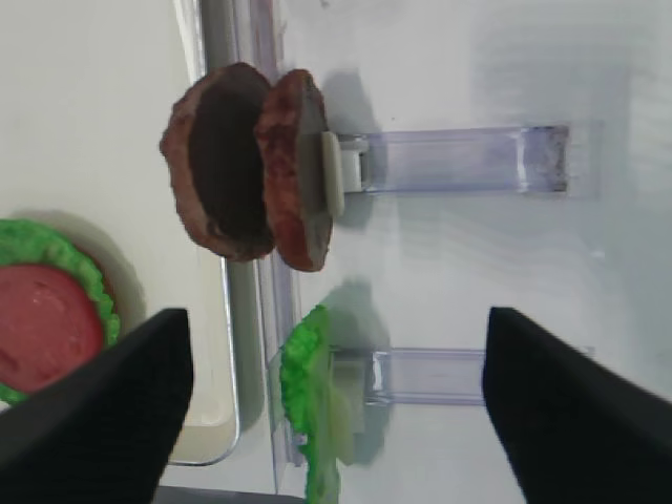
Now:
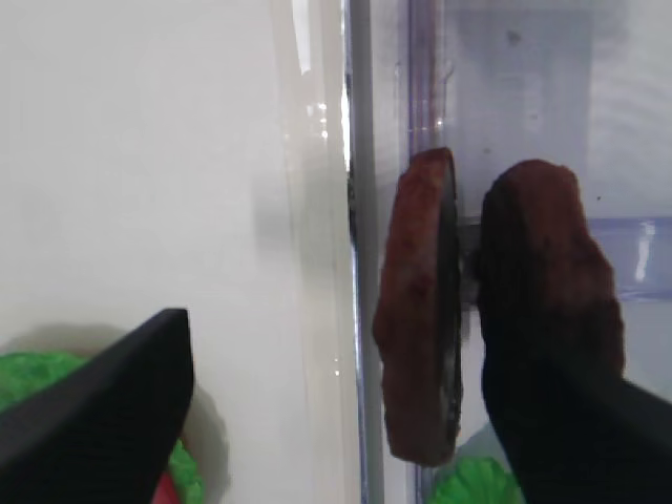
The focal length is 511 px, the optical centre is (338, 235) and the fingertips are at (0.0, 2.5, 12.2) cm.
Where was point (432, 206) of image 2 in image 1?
[206, 81]
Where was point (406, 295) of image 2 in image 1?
[175, 124]
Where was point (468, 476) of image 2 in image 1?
[311, 321]
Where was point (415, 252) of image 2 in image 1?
[186, 103]
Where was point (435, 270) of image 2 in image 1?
[194, 111]
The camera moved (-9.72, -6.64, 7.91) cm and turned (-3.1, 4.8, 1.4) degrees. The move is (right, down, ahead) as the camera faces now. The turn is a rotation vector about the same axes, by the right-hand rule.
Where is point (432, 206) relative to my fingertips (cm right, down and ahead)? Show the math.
Match in image 1: (206, 81)
Lens distortion: small
Corrected for the turn = (206, 81) rotated by (3.1, -4.8, -1.4) degrees = (152, 50)
Disparity in x = 152 - 432 = -280 px
Pixels from centre = 152 - 338 = -186 px
Depth = (focal length * move right - pixels from centre * move ahead) / disparity = (511 * (-9.72) - (-186) * 7.91) / (-280) = (-4966.92 - (-1471.26)) / (-280) = -3495.66 / (-280) = 12.5 cm
Right of the camera = (x - centre x) * depth / focal length = (432 - 338) * 12.5 / 511 = 2.3 cm
Down from the camera = (y - centre y) * depth / focal length = (206 - 235) * 12.5 / 511 = -0.7 cm
Offset = (right, down, depth) - fingertips = (2.3, -0.7, 12.5) - (0.0, 2.5, 12.2) = (2.3, -3.2, 0.3) cm
Would the fingertips close on that exact spot? no
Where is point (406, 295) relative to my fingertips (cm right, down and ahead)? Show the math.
Match in image 1: (175, 124)
Lens distortion: small
Corrected for the turn = (175, 124) rotated by (3.1, -4.8, -1.4) degrees = (121, 95)
Disparity in x = 121 - 406 = -285 px
Pixels from centre = 121 - 338 = -217 px
Depth = (focal length * move right - pixels from centre * move ahead) / disparity = (511 * (-9.72) - (-217) * 7.91) / (-285) = (-4966.92 - (-1716.47)) / (-285) = -3250.45 / (-285) = 11.4 cm
Right of the camera = (x - centre x) * depth / focal length = (406 - 338) * 11.4 / 511 = 1.5 cm
Down from the camera = (y - centre y) * depth / focal length = (295 - 235) * 11.4 / 511 = 1.3 cm
Offset = (right, down, depth) - fingertips = (1.5, 1.3, 11.4) - (0.0, 2.5, 12.2) = (1.5, -1.2, -0.8) cm
Would the fingertips close on that exact spot? maybe
